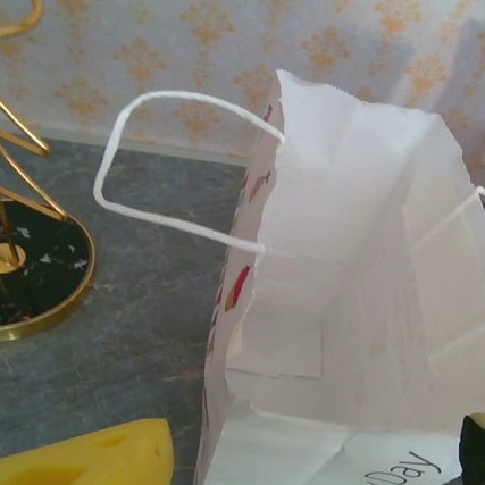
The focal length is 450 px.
Please estimate the fingertips' distance from the bag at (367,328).
=> 260 millimeters.
